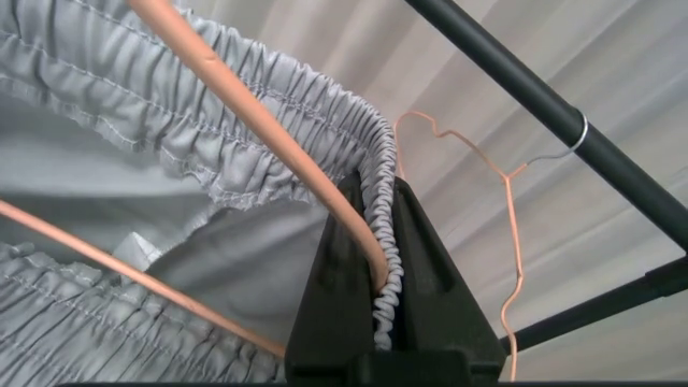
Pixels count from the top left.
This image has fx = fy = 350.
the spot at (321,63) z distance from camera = 107.6 cm
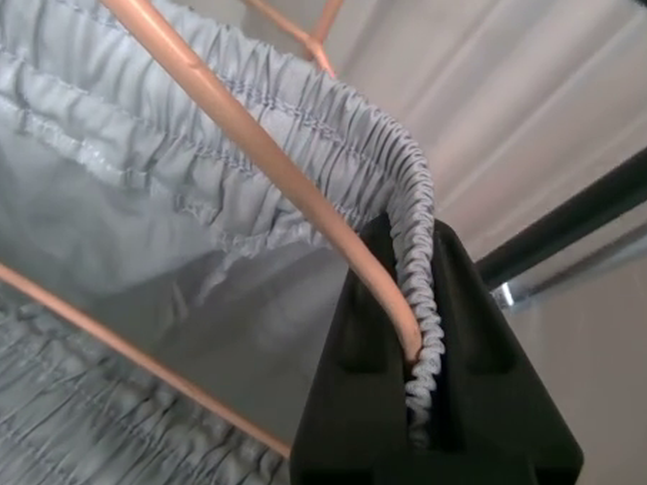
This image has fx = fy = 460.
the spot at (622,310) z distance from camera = 117.7 cm
